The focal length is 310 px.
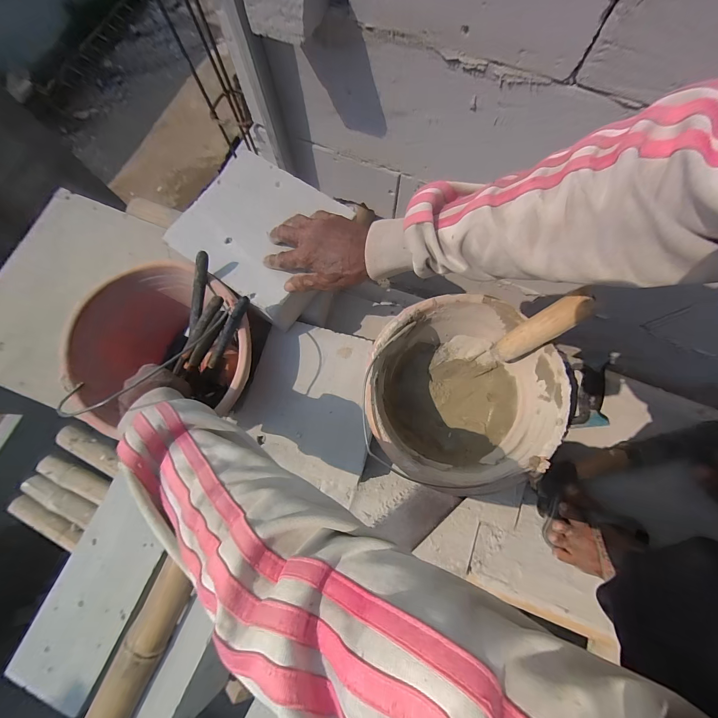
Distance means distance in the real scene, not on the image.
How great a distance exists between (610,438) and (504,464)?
0.964 feet

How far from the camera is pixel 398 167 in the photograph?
1.897 ft

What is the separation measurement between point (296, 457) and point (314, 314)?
224 mm

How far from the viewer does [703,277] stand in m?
0.236

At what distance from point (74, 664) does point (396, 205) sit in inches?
50.28

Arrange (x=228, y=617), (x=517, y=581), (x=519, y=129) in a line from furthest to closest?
(x=517, y=581)
(x=519, y=129)
(x=228, y=617)

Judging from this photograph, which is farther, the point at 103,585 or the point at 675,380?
the point at 675,380

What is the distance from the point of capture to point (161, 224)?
653 mm

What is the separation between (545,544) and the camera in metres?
0.510

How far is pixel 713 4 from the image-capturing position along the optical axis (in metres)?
0.279

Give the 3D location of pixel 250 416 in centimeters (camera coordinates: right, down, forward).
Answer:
(-16.7, 8.8, 48.3)

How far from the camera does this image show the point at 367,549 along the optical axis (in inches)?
7.04

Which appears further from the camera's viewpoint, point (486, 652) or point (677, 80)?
point (677, 80)

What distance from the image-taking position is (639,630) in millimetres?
201

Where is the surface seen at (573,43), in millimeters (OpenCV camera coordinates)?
(230, -338, 337)

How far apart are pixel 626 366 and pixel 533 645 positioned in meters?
1.031

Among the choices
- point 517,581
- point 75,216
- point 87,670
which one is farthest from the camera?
point 87,670

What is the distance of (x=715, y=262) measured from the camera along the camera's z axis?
0.223m

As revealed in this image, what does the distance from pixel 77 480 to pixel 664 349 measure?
1.585 metres

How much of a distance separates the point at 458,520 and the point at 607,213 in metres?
0.454

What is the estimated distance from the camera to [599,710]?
107 millimetres

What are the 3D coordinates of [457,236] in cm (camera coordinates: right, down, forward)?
(9.5, -11.7, 30.2)

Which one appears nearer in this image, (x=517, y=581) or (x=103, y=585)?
(x=517, y=581)
